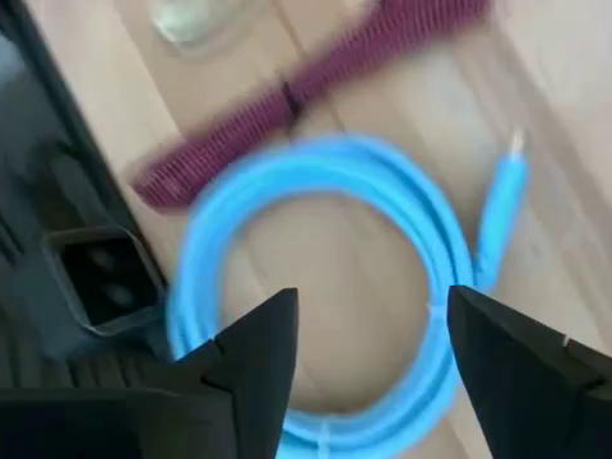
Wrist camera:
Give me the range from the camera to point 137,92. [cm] 21.0
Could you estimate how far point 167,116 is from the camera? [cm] 20.5
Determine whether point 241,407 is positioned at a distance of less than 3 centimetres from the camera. Nope.
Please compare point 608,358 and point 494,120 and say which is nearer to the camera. point 608,358
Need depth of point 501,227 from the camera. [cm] 13.5
